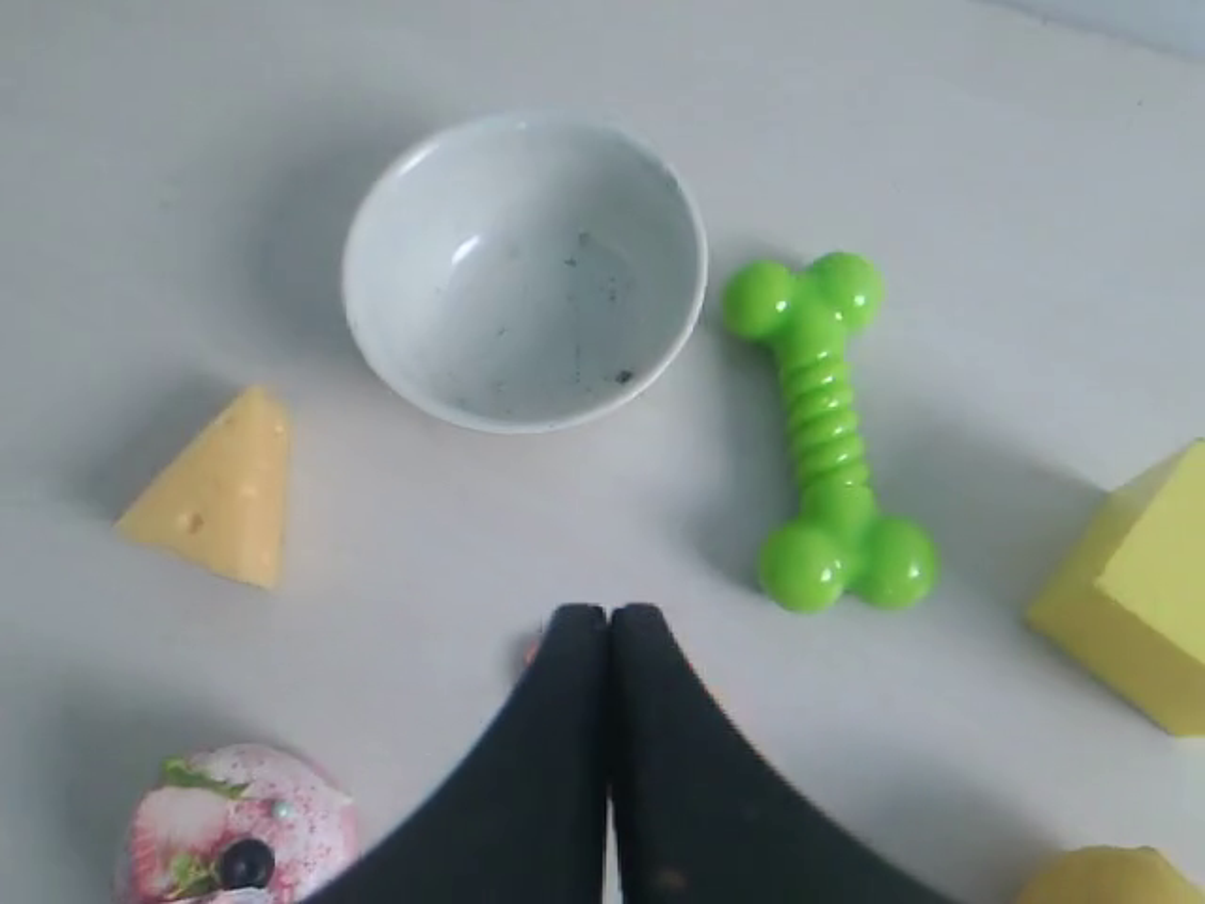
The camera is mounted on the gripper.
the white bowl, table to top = 6 centimetres
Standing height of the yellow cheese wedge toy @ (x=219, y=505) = 3 centimetres
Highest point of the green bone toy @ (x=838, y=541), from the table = 3 centimetres
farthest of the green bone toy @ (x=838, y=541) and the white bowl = the white bowl
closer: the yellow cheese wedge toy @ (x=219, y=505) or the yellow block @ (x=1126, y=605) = the yellow block
